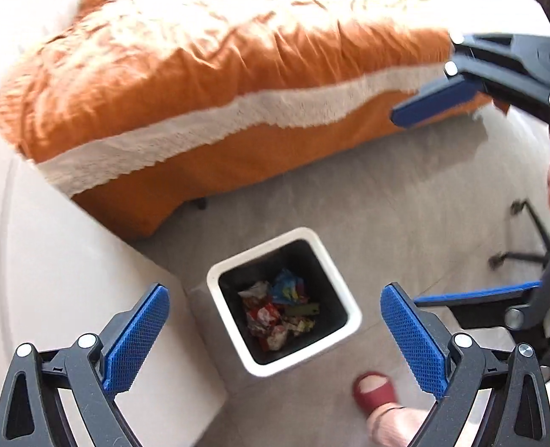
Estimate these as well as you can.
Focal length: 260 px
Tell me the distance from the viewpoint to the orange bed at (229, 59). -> 35.8 cm
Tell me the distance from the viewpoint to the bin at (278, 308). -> 63.1 cm
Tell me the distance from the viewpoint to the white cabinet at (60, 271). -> 17.9 cm
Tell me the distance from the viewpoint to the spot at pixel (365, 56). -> 42.5 cm
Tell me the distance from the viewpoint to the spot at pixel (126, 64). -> 33.5 cm
